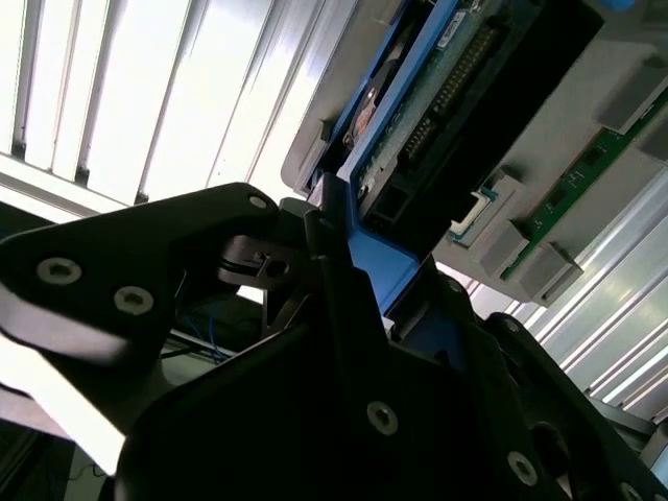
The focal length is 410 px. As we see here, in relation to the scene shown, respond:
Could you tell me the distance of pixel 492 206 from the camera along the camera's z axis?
256mm

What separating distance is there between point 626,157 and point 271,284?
0.248 metres

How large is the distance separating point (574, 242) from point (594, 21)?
226 millimetres

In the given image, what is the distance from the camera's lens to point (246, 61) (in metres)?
0.232

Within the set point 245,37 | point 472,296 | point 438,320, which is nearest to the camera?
point 438,320

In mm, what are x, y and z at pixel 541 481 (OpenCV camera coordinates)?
(33, 37, 65)

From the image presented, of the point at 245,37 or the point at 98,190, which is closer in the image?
the point at 245,37

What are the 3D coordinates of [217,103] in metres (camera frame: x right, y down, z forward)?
(-0.068, -0.086, 0.244)

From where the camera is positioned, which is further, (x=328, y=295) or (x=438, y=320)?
(x=438, y=320)

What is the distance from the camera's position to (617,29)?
21.4cm

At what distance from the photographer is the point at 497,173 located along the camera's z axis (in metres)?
0.252

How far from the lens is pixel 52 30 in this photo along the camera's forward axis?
0.741 feet

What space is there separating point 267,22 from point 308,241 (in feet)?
0.554

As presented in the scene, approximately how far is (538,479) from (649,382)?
38.4 centimetres

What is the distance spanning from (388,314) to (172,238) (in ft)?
0.237

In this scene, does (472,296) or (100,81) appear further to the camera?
(472,296)

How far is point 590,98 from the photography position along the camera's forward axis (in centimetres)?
23.1

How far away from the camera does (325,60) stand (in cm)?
23.1

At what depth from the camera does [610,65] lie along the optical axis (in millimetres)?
222

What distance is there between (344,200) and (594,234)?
224mm

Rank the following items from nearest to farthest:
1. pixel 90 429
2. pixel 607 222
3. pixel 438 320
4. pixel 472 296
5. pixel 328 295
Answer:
pixel 90 429
pixel 328 295
pixel 438 320
pixel 607 222
pixel 472 296

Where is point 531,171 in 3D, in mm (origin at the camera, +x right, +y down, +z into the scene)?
(123, -47, 253)

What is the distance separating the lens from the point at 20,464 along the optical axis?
1497 mm
